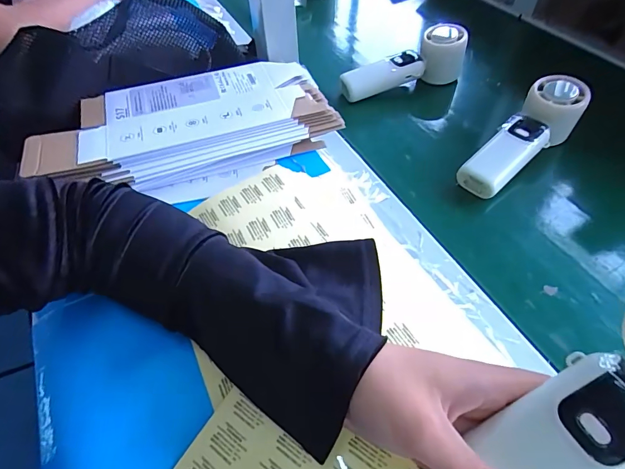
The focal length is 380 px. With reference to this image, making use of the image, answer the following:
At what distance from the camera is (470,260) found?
0.340m

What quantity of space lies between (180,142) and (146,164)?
0.038 m

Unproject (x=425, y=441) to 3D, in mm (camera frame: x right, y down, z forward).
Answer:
(51, 93, 169)

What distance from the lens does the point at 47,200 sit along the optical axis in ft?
0.807

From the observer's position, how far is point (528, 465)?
0.170 metres

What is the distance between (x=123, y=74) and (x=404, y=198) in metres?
0.333

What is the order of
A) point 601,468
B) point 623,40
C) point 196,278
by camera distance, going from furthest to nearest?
1. point 623,40
2. point 196,278
3. point 601,468

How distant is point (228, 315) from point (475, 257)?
23.0 centimetres

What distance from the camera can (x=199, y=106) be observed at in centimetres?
38.8

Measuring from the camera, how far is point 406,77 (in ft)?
1.588

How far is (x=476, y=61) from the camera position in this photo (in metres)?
0.712

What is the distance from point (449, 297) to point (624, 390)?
148 millimetres

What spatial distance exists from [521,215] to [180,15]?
466 millimetres

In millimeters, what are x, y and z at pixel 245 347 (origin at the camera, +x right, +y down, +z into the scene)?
(-41, 70, 233)

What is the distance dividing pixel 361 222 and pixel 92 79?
33.2 cm

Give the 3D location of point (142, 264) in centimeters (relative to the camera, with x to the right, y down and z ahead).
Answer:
(-11.1, 2.0, 24.8)

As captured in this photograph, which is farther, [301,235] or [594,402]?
[301,235]

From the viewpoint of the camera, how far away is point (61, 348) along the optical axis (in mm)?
297

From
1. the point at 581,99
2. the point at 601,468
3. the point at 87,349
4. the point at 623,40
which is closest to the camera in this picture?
the point at 601,468

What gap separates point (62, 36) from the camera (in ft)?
1.281

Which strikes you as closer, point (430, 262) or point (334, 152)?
point (430, 262)

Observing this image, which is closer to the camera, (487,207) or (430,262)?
(430,262)

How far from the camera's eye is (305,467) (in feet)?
0.721
